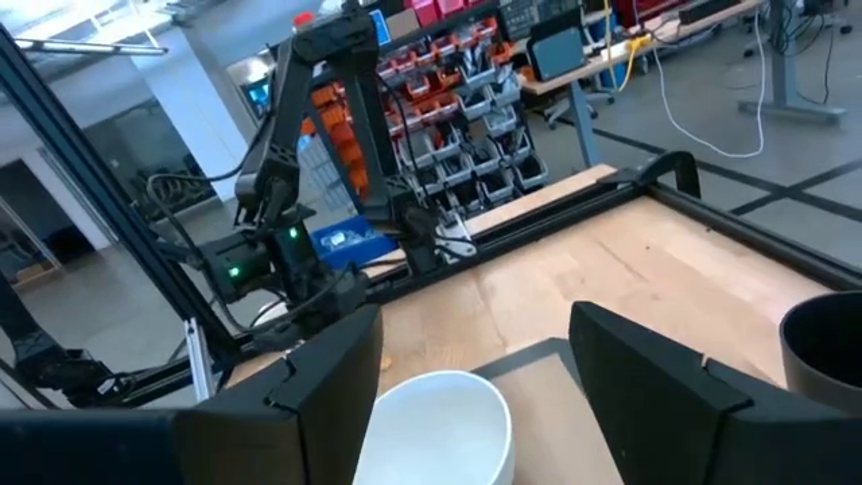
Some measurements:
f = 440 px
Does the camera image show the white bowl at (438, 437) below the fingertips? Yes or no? yes
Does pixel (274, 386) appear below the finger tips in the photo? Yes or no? yes
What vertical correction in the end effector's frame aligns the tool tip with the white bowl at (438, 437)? 0.257 m down
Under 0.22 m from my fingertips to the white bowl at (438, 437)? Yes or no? no
